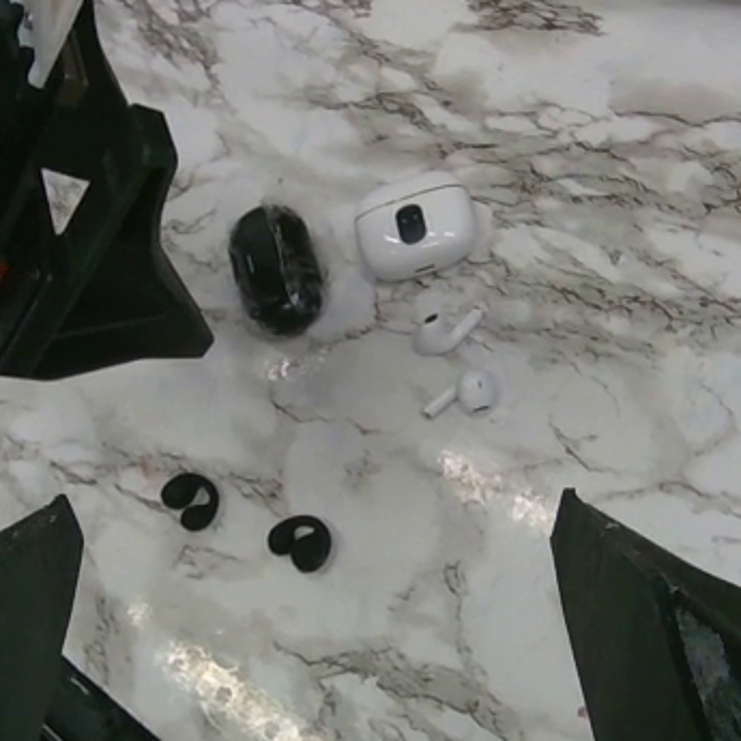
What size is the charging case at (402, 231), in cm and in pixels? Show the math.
Real size ~ 5.1 cm
Opposite edges: (360, 244), (473, 210)
Size in pixels = sqrt((473 - 360)**2 + (244 - 210)**2) = 118 px
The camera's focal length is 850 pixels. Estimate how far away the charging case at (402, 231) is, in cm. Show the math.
Depth = focal length * real size / size in pixels = 850 * 5.1 / 118 = 36.7 cm
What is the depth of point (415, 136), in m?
0.409
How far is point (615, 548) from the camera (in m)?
0.117
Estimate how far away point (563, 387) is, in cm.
34.7
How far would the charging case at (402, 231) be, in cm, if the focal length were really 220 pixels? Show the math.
Depth = focal length * real size / size in pixels = 220 * 5.1 / 118 = 9.5 cm
